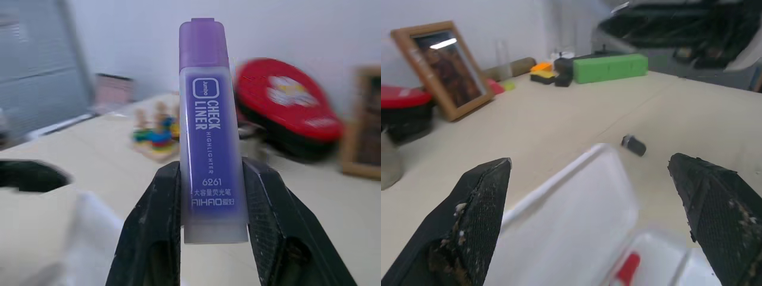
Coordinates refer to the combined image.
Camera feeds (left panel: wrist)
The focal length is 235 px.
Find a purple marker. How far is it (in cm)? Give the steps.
Location: (209, 143)
Edge pixels: (180, 131), (237, 130)
Span in pixels = sqrt((237 - 180)^2 + (131 - 130)^2) = 57 px
Real span ≈ 2.4 cm
Distance = focal length * real span / span in pixels = 235 * 2.4 / 57 = 9.9 cm
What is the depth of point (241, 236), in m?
0.083
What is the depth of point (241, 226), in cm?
8.3
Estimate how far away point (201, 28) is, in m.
0.118
